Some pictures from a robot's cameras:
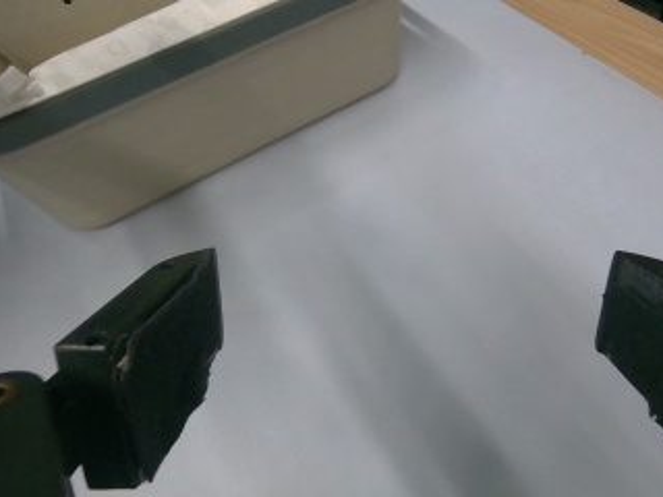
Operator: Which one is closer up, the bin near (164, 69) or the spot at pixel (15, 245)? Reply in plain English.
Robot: The bin near (164, 69) is closer to the camera.
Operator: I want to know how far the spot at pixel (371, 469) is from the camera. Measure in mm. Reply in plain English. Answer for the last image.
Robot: Approximately 185 mm.
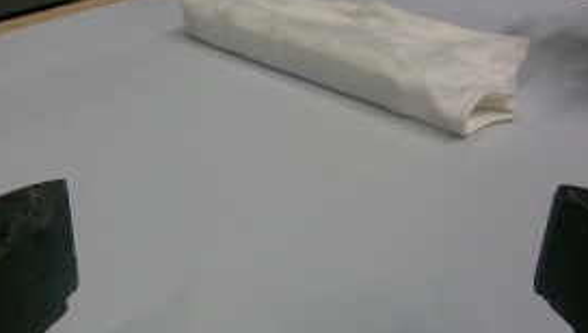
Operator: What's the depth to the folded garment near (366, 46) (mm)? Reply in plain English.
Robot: The depth is 319 mm.
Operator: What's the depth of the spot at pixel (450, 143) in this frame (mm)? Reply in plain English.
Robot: The spot at pixel (450, 143) sits about 276 mm away.
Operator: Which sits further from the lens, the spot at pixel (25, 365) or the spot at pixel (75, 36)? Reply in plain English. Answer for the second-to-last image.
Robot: The farther one is the spot at pixel (75, 36).
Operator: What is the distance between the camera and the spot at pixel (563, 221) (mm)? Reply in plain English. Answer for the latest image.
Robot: Its depth is about 84 mm.
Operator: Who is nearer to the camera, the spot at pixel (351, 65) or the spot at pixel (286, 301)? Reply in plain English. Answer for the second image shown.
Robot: Looks like the spot at pixel (286, 301).
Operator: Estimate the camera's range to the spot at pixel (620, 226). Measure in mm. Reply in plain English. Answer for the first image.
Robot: The camera is 225 mm from the spot at pixel (620, 226).
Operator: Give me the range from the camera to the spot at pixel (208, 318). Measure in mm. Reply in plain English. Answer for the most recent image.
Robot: It's about 167 mm away.
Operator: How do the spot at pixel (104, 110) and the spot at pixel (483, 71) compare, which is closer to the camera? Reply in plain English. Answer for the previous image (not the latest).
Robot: Going with the spot at pixel (104, 110).
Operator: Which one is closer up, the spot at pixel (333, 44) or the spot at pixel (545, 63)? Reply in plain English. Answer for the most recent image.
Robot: Should be the spot at pixel (333, 44).
